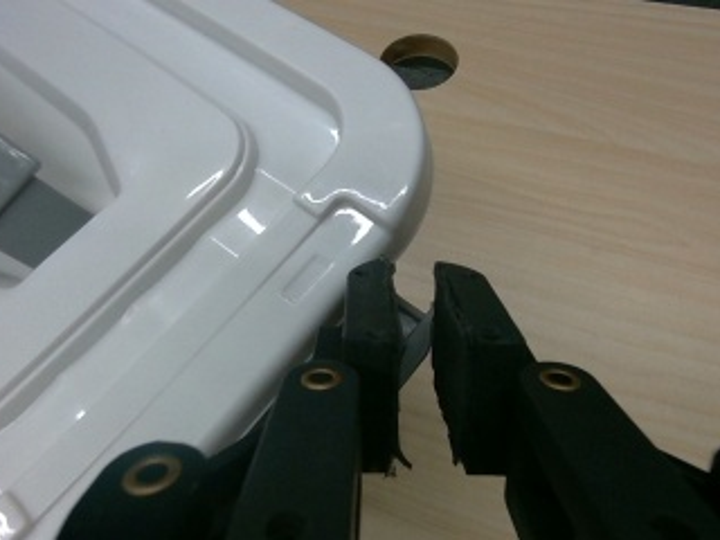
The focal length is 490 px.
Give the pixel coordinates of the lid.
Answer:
[120, 280]

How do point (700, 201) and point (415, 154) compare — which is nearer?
point (415, 154)

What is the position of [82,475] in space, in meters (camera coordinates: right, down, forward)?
(-0.052, 0.038, 0.092)

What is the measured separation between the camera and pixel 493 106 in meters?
0.29

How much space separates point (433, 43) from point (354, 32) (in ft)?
0.18

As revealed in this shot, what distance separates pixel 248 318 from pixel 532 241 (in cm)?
18.2

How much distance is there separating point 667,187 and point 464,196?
104mm

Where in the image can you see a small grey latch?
(412, 334)

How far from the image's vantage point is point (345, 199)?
0.12 metres

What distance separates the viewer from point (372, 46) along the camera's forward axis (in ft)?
1.06

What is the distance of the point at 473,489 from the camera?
0.659ft

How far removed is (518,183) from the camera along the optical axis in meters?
0.26

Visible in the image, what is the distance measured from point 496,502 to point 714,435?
0.311ft

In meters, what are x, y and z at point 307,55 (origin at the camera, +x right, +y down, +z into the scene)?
(-0.018, -0.073, 0.165)

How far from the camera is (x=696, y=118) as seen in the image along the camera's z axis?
0.873 feet

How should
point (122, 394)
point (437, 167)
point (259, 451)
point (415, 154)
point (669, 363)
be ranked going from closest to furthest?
point (259, 451)
point (122, 394)
point (415, 154)
point (669, 363)
point (437, 167)

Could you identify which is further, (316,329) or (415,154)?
(415,154)

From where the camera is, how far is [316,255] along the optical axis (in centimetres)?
11.3

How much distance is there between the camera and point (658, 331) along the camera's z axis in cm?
21.9
